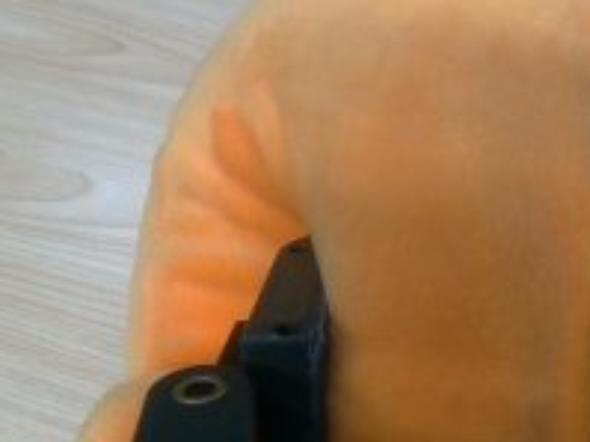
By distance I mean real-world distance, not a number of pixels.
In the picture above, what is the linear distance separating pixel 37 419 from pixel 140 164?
0.320 feet

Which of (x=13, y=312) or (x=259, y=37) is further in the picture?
(x=13, y=312)

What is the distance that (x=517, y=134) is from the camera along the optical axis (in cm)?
8.0

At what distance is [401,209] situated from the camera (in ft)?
0.268

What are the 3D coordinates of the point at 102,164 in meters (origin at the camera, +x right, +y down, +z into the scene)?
(-0.072, -0.021, 0.259)

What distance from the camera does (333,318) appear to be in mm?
84

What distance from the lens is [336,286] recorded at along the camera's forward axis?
8.4cm

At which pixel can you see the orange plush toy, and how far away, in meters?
(463, 170), 0.080 meters

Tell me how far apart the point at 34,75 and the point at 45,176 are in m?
0.051

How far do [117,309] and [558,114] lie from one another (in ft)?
0.599

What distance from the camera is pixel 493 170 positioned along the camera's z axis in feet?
0.261

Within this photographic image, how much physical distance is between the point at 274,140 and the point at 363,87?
0.016m

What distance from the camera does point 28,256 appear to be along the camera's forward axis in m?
0.246

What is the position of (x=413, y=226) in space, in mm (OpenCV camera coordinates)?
(15, 1, 81)

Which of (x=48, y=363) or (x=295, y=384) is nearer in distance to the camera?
(x=295, y=384)

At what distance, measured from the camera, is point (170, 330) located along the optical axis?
0.109 meters

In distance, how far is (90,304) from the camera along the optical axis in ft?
0.765

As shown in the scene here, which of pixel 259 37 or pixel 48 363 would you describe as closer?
pixel 259 37
